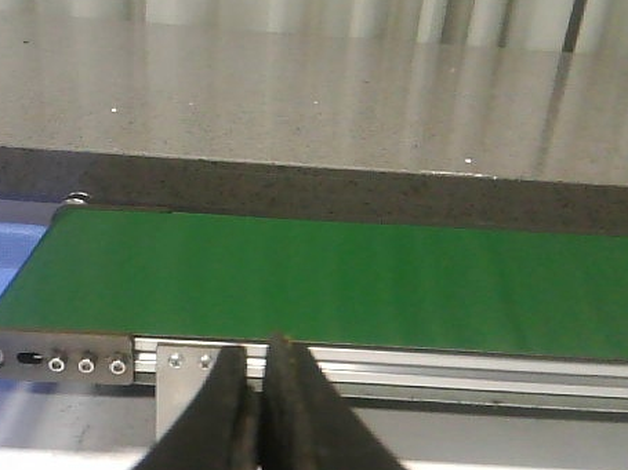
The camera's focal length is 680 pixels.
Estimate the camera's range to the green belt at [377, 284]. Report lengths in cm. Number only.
39.4

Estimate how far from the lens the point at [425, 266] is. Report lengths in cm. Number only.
41.9

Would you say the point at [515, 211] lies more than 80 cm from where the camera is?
Nope

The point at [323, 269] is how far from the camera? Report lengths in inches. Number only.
15.9

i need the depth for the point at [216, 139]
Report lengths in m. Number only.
0.537

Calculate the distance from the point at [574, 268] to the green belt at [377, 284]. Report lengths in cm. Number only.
13.2

